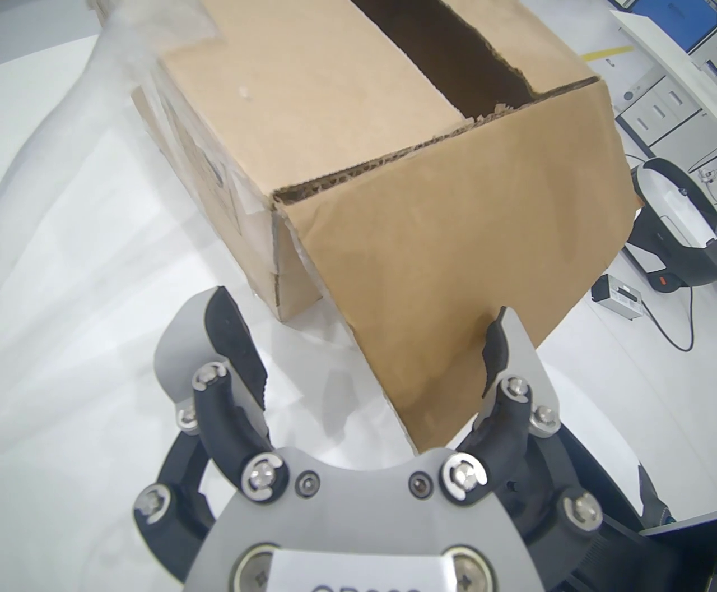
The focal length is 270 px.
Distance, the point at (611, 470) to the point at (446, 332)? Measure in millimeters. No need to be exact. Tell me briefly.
~831 mm
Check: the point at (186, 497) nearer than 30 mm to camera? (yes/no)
no
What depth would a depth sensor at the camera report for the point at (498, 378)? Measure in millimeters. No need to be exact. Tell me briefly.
I'd estimate 90 mm.
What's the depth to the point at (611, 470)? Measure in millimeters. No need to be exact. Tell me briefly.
I'd say 588 mm.
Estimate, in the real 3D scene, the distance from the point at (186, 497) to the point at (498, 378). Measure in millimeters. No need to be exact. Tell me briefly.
98 mm
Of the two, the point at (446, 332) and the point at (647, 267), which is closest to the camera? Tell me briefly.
The point at (446, 332) is the nearer one.
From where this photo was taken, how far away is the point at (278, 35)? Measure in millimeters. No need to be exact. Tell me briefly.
Approximately 110 mm.
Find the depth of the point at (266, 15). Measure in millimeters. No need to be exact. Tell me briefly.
It's about 112 mm away.
